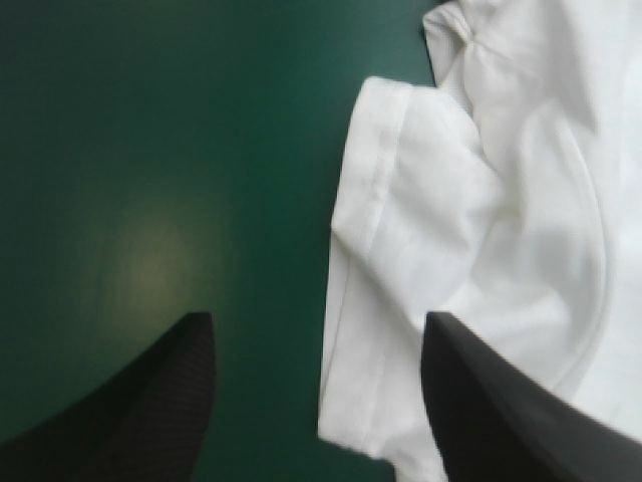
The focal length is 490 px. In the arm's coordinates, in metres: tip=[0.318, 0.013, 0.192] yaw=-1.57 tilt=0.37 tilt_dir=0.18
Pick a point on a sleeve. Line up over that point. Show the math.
Sleeve: at (376, 252)
Where the gripper would land: (336, 281)
Offset right in the image ≈ 0.019 m
Offset up in the image ≈ 0.014 m
Image right, in the arm's axes = (cos(yaw), sin(yaw)) = (cos(-1.57), sin(-1.57)) = (0.001, -1.000)
Image up, in the arm's axes = (-sin(yaw), cos(yaw)) = (1.000, 0.001)
Move = offset right × image right + offset up × image up = 0.019 × (0.001, -1.000) + 0.014 × (1.000, 0.001) = (0.014, -0.019) m
Goal = tip + move = (0.318, 0.013) + (0.014, -0.019) = (0.332, -0.006) m
Distance to move = √(0.014² + (-0.019)²) = 0.024 m
Lined up already (within 0.02 m)? 0.024 ≥ 0.02, so no
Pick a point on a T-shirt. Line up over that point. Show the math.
T-shirt: at (541, 202)
Where the gripper would land: (336, 281)
Offset right in the image ≈ 0.086 m
Offset up in the image ≈ 0.035 m
Image right, in the arm's axes = (cos(yaw), sin(yaw)) = (cos(-1.57), sin(-1.57)) = (0.001, -1.000)
Image up, in the arm's axes = (-sin(yaw), cos(yaw)) = (1.000, 0.001)
Move = offset right × image right + offset up × image up = 0.086 × (0.001, -1.000) + 0.035 × (1.000, 0.001) = (0.035, -0.086) m
Goal = tip + move = (0.318, 0.013) + (0.035, -0.086) = (0.353, -0.073) m
Distance to move = √(0.035² + (-0.086)²) = 0.093 m
Lined up already (within 0.02 m)? 0.093 ≥ 0.02, so no
